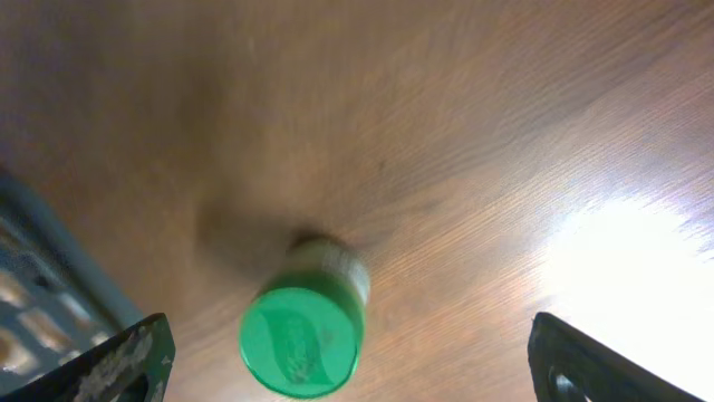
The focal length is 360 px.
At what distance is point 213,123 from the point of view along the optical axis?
0.26 metres

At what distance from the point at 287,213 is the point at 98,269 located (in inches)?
6.57

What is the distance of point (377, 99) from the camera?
0.24 m

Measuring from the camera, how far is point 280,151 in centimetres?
25.8

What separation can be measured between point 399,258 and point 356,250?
0.03 meters

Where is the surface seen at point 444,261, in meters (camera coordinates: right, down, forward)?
(0.065, 0.044, 0.259)

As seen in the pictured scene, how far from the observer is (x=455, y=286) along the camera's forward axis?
26.2 centimetres

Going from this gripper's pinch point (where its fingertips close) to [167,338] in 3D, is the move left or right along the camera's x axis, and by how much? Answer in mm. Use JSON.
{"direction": "left", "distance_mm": 48}

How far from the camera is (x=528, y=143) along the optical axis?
0.24 metres

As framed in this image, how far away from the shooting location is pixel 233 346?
29.4 centimetres

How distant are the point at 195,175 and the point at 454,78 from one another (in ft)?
0.64

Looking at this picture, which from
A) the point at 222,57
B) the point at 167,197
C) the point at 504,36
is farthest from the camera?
the point at 167,197

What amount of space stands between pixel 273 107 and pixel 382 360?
0.675 feet

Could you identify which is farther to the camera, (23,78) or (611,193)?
(23,78)

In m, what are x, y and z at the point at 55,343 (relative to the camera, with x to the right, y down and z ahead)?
(-0.192, 0.092, 0.230)

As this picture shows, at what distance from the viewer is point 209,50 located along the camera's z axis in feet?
0.82

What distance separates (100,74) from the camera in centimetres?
26.2

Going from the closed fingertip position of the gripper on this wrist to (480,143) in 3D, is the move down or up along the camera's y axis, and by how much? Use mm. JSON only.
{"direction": "up", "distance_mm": 72}

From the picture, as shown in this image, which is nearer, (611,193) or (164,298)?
(611,193)

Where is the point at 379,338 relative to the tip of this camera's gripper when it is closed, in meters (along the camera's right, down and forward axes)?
(0.020, 0.072, 0.182)

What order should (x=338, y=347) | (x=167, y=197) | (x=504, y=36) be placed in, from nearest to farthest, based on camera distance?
(x=338, y=347) < (x=504, y=36) < (x=167, y=197)

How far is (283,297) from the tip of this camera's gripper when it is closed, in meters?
0.10

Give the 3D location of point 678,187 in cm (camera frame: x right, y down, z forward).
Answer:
(21.1, -0.8, 23.2)

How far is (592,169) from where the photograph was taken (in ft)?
0.78

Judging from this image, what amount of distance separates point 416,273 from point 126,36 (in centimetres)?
26.7

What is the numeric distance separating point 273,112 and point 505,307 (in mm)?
217

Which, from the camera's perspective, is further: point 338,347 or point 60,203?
point 60,203
